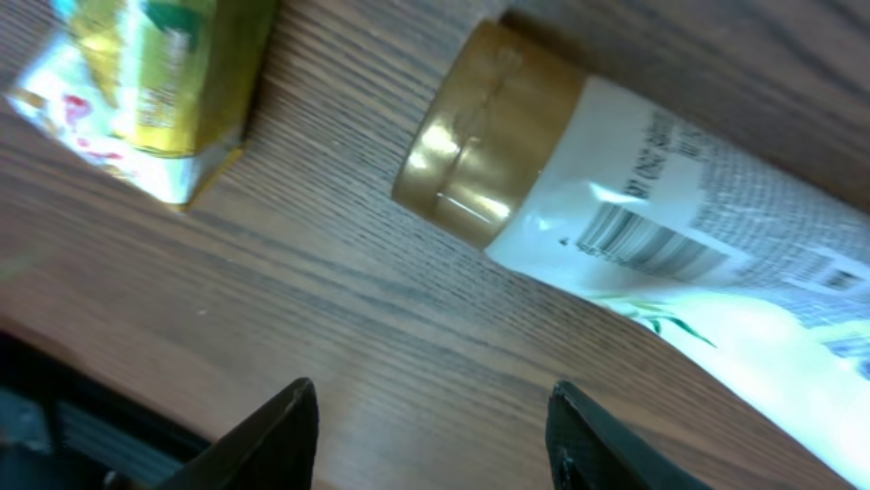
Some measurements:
Assuming the lens faces north, is the gold cap @ (496, 120) east or west of the long packet @ (133, 87)? Answer: East.
If the camera had to dodge the long packet @ (133, 87), which way should it dodge, right or left? Answer: Right.
